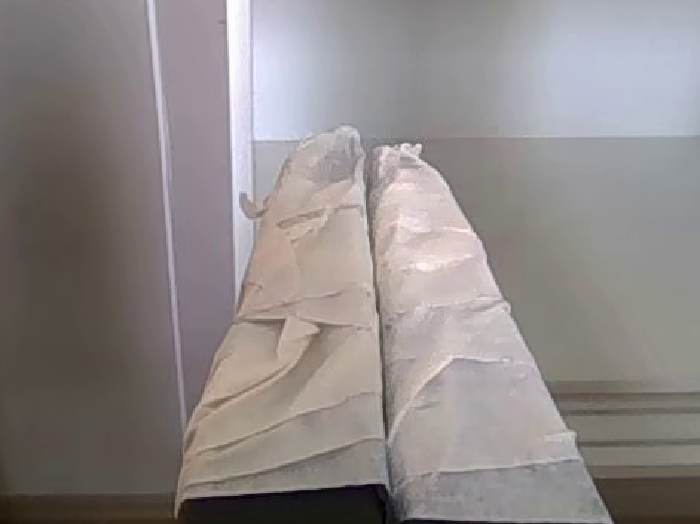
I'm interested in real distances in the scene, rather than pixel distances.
distance point [638, 207] and point [636, 500]
=> 16.3 inches
Compute the depth of point [611, 281] in camera coordinates.
=> 43.1 inches
camera to point [565, 18] longer than camera to point [616, 362]?
=> yes
Please determine how far apart point [565, 18] and point [46, 465] are.
=> 31.8 inches
Camera distance of point [636, 500]?
=> 35.6 inches
What depth does the camera see point [46, 465] at?
=> 30.7 inches
